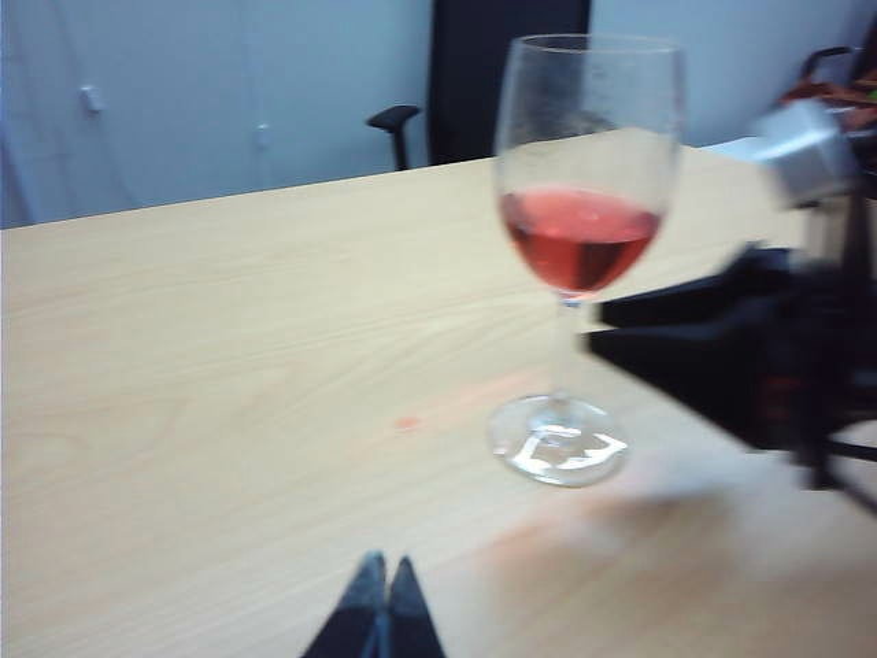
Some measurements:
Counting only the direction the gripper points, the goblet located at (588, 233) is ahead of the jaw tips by 0.18 m.
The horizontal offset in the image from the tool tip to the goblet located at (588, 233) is 0.06 m right.
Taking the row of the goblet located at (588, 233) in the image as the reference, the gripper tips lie below it.
